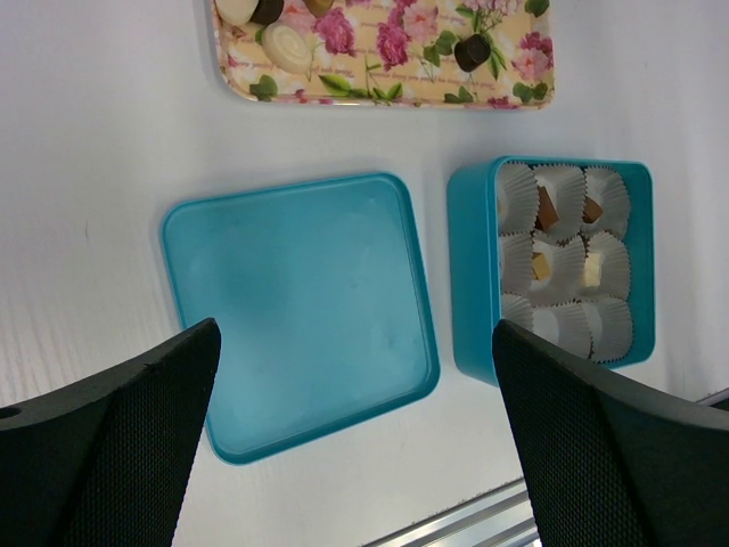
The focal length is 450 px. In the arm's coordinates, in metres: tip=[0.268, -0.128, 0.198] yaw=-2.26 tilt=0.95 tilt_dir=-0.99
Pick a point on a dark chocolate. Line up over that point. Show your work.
Dark chocolate: at (472, 51)
Where the gripper would land: (255, 304)
Error right in the image ~ 0.169 m
Error up in the image ~ 0.205 m
Image right, in the arm's axes = (cos(yaw), sin(yaw)) = (cos(-2.26), sin(-2.26)) = (-0.636, -0.772)
Image up, in the arm's axes = (-sin(yaw), cos(yaw)) = (0.772, -0.636)
Move = error right * image right + error up * image up = 0.169 * (-0.636, -0.772) + 0.205 * (0.772, -0.636) = (0.051, -0.261) m
Goal = tip + move = (0.268, -0.128) + (0.051, -0.261) = (0.319, -0.389) m
Length of the move = sqrt(0.051**2 + (-0.261)**2) = 0.266 m
Lined up before the move (within 0.02 m)? 0.266 >= 0.02, so no
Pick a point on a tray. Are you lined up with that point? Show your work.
Tray: at (381, 51)
Where the gripper would land: (255, 304)
Error right in the image ~ 0.093 m
Error up in the image ~ 0.196 m
Image right, in the arm's axes = (cos(yaw), sin(yaw)) = (cos(-2.26), sin(-2.26)) = (-0.636, -0.772)
Image up, in the arm's axes = (-sin(yaw), cos(yaw)) = (0.772, -0.636)
Move = error right * image right + error up * image up = 0.093 * (-0.636, -0.772) + 0.196 * (0.772, -0.636) = (0.092, -0.196) m
Goal = tip + move = (0.268, -0.128) + (0.092, -0.196) = (0.360, -0.324) m
Length of the move = sqrt(0.092**2 + (-0.196)**2) = 0.217 m
Lined up (within 0.02 m)? 0.217 >= 0.02, so no
